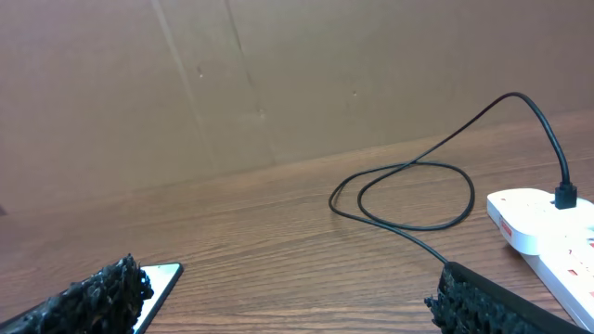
how far forward along the approach axis is the phone at (x=163, y=274) relative to the finger tips
Give it in cm. -> 23.5
What's the left-right separation from the fingertips to the phone at (x=163, y=274) in cm? Use signs: + is left. -> +17.8
